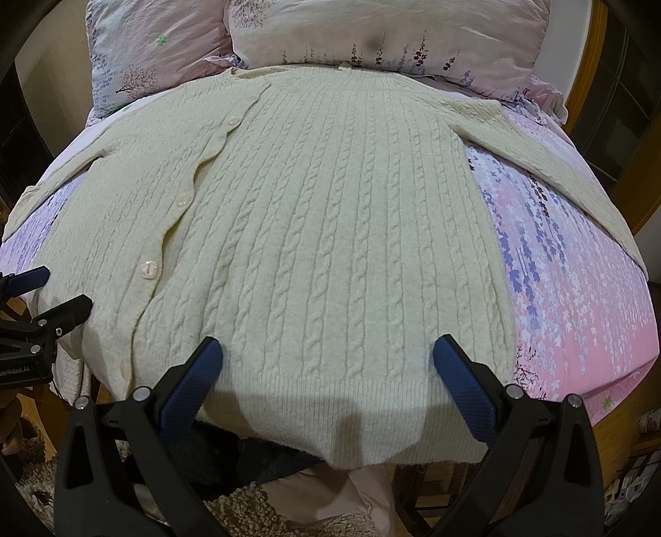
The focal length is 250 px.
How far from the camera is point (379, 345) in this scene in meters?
0.109

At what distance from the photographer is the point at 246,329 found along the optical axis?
11.1 cm

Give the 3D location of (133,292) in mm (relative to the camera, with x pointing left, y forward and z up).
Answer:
(114, 115, -13)

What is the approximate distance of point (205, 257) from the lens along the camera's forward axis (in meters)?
0.129

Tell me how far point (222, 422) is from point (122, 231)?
152 mm

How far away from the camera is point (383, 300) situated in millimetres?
120

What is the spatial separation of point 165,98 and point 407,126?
0.394 m

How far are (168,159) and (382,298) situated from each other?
0.701 feet

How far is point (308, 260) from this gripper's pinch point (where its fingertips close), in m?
0.043

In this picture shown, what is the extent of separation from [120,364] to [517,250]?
26.0 centimetres

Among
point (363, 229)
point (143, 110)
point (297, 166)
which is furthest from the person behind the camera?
point (143, 110)

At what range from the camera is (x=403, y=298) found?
12.1 centimetres

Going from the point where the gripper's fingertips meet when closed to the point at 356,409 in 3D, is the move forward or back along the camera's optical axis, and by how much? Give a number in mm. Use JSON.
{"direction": "back", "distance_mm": 34}

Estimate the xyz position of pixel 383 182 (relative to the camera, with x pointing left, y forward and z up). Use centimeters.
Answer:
(-3.7, 16.2, 5.9)

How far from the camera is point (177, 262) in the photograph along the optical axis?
0.128m

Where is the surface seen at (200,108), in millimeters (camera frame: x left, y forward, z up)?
(160, 239, 202)

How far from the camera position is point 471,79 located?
11.04 inches

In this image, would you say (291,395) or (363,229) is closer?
(291,395)

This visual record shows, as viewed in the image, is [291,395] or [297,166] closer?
[291,395]

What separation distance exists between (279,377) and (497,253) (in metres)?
0.141

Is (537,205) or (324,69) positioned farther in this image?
(324,69)

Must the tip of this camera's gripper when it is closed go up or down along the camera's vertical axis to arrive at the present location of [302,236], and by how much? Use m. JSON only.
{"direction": "up", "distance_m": 0.055}

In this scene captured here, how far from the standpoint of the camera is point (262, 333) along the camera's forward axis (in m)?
0.111

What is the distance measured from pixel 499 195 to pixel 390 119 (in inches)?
4.90

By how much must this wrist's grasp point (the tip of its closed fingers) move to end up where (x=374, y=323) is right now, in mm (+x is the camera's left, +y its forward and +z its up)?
(-20, -15, 12)

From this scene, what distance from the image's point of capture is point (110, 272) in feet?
0.404

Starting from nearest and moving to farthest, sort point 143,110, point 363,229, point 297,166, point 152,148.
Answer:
point 363,229, point 297,166, point 152,148, point 143,110
